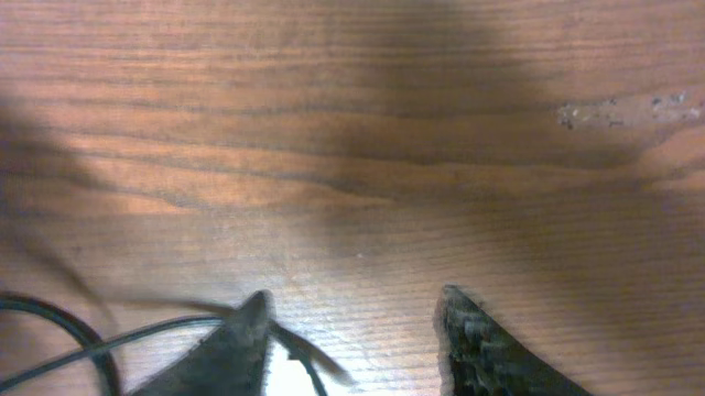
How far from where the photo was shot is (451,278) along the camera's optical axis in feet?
0.614

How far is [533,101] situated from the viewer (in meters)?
0.202

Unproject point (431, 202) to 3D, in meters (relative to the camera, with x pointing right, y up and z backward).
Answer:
(0.044, -0.004, -0.192)

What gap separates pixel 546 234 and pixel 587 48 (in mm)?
114

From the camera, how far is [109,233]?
18.3 centimetres

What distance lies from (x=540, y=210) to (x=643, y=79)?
103mm

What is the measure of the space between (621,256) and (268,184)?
0.195m

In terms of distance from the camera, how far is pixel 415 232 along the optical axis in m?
0.190

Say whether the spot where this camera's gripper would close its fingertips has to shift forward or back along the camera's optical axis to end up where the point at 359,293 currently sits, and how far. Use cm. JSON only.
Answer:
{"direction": "forward", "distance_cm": 8.9}

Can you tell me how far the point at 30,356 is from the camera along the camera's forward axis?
0.174 metres

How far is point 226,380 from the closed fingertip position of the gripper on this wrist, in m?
0.038

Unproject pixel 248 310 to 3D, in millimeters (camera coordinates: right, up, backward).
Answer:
(-23, -26, -82)

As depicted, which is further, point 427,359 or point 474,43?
point 474,43

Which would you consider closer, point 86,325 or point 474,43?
point 86,325

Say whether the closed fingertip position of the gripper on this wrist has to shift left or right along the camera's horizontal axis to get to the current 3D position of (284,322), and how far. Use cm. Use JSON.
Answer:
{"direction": "left", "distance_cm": 3.2}

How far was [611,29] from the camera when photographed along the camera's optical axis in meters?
0.211

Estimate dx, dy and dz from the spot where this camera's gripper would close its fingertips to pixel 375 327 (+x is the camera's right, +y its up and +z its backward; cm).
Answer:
(1.3, -3.2, -8.8)

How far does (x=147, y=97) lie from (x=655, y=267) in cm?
29.2

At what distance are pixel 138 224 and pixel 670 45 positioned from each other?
0.319m

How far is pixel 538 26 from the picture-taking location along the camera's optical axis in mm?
209

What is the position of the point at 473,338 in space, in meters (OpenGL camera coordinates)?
(0.025, -0.028, -0.071)

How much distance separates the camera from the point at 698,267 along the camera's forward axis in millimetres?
193

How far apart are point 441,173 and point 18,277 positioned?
0.223m

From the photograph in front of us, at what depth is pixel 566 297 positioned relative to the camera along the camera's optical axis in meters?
0.188
